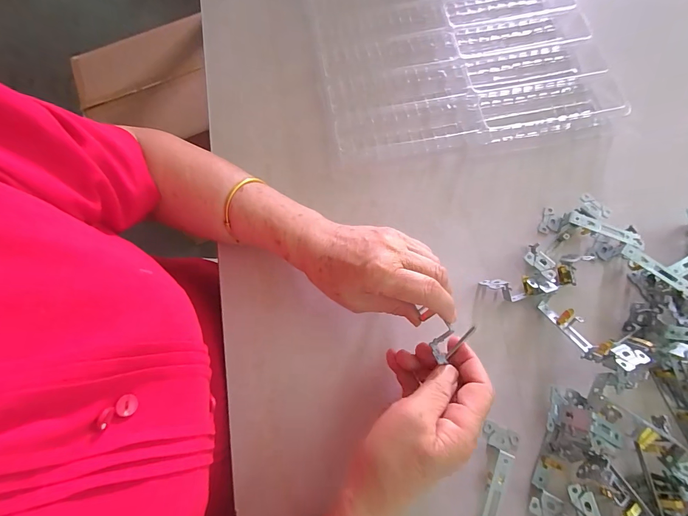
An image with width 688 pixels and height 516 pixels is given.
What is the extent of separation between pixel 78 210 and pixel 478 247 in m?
0.365

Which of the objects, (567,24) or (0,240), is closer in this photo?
(0,240)

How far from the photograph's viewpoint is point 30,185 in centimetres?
22.0

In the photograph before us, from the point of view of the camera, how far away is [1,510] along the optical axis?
0.153 meters

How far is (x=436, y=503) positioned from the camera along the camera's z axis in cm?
29.6

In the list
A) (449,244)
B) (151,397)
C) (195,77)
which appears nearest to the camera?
(151,397)

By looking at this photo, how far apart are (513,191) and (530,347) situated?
173 mm

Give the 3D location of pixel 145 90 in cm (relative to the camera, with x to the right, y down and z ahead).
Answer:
(-47.1, -39.6, 80.8)

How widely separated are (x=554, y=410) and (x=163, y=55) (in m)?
1.022

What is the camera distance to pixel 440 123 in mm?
421

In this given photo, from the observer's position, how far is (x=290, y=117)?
1.455 ft

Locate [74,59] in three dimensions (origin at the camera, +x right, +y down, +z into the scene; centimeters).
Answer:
(-64.4, -47.3, 81.3)

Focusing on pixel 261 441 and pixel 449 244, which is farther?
pixel 449 244

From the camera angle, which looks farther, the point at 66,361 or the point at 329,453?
the point at 329,453

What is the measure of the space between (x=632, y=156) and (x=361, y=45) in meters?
0.360

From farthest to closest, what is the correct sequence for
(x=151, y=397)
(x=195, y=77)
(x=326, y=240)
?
(x=195, y=77), (x=326, y=240), (x=151, y=397)

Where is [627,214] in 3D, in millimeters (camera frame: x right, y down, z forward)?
(321, -49, 385)

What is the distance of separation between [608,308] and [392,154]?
281 mm

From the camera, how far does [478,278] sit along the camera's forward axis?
1.186ft

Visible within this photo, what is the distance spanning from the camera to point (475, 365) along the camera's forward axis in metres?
0.281

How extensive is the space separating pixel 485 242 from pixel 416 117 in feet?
0.573

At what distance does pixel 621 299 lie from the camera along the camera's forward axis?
34.8cm

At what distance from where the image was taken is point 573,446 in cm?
29.1
